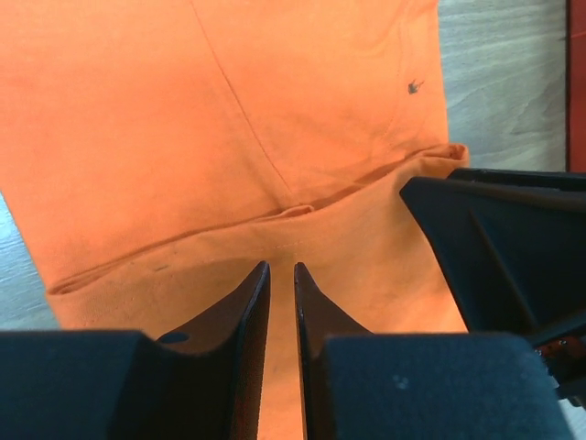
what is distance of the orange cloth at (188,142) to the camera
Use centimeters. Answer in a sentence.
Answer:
The camera's distance to the orange cloth comes out to 14.4 centimeters.
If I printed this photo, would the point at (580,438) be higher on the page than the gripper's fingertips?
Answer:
No.
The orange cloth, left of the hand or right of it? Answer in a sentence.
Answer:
The orange cloth is positioned to the gripper's left.
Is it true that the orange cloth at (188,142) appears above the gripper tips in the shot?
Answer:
Yes.
